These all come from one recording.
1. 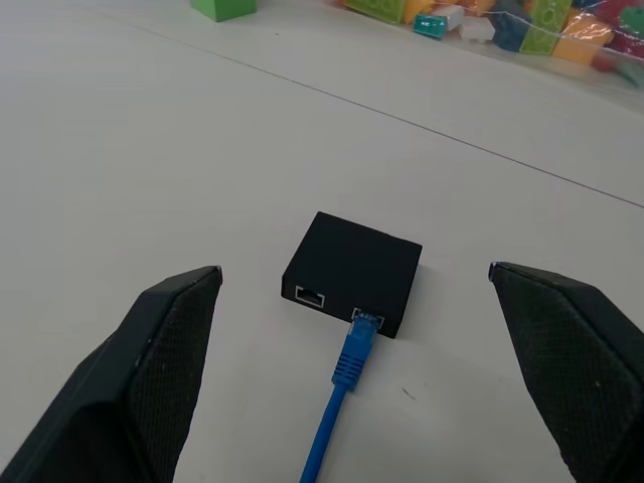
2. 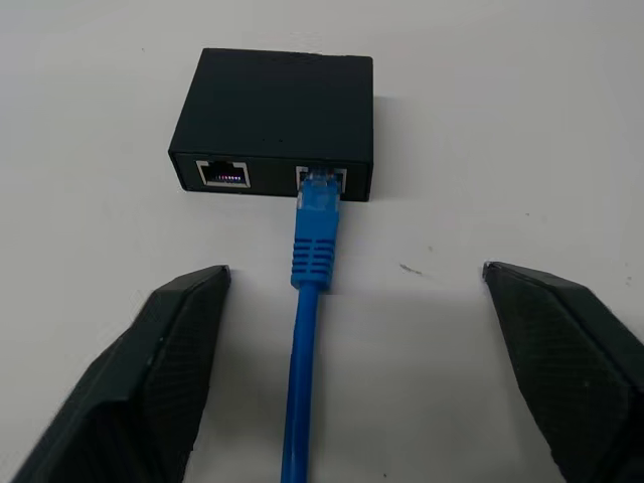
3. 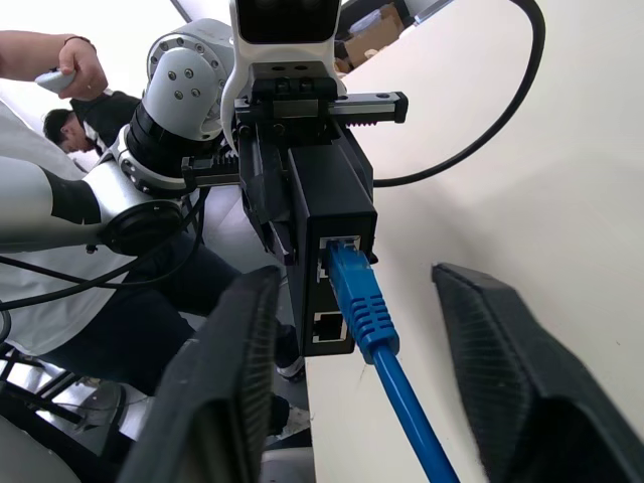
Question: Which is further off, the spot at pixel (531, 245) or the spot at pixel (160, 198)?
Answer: spot at pixel (160, 198)

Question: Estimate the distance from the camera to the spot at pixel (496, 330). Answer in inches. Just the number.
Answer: 2.7

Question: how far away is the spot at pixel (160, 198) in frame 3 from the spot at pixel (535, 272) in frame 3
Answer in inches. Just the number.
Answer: 10.7

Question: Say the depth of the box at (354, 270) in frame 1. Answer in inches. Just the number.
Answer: 6.4

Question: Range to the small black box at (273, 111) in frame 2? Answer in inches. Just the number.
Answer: 4.1

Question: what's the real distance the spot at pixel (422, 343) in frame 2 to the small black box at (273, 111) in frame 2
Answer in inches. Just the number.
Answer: 2.8

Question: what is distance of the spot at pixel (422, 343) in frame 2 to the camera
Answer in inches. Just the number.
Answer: 3.7

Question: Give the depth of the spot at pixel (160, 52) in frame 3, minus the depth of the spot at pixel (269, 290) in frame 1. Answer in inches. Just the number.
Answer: 2.4

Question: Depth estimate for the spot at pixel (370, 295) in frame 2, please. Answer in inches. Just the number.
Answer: 3.9

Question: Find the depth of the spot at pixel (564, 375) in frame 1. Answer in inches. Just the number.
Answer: 2.8

